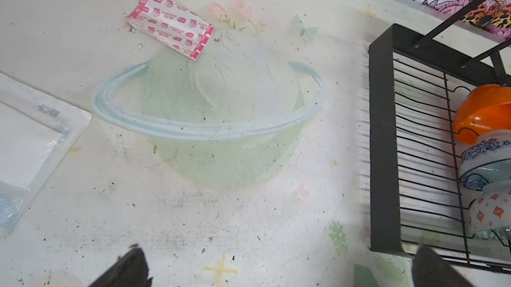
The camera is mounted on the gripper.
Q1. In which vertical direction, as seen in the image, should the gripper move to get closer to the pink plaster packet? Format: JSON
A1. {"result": "up"}

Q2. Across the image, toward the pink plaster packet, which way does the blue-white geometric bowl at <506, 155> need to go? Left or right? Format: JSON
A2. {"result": "left"}

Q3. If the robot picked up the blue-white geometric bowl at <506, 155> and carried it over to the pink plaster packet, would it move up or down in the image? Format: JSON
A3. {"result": "up"}

